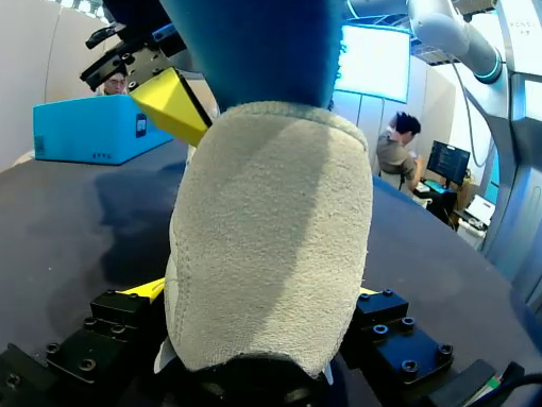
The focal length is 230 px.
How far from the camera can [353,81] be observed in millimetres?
1553

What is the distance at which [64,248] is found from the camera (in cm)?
13.7

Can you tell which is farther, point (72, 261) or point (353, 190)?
point (72, 261)

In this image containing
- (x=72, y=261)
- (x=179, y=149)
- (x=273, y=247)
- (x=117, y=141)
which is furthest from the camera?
(x=179, y=149)

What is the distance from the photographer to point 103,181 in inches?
11.29

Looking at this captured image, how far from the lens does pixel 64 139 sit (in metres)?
0.319

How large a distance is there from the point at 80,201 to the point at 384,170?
206.7 centimetres

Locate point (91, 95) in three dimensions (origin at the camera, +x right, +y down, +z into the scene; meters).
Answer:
(-1.848, -1.129, 1.583)

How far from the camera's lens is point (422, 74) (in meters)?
1.821

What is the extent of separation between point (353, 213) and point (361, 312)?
37 millimetres

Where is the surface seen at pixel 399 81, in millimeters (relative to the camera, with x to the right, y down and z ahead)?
(1019, -921, 1347)

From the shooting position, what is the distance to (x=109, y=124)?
32.7 cm

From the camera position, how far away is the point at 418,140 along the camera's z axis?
2.168 m

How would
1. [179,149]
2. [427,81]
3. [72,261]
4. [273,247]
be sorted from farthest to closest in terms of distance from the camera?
[427,81]
[179,149]
[72,261]
[273,247]

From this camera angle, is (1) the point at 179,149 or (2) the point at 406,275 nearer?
(2) the point at 406,275

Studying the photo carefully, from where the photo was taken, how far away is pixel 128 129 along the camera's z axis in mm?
372

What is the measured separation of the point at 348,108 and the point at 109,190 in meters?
2.246

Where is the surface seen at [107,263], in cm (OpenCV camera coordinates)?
(-13.1, 5.1, 14.3)

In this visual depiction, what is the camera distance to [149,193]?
276mm

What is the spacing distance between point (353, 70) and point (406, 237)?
5.762 ft

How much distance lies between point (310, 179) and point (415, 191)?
7.004 ft

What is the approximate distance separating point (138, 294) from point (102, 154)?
0.415m

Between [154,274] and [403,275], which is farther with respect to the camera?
[403,275]
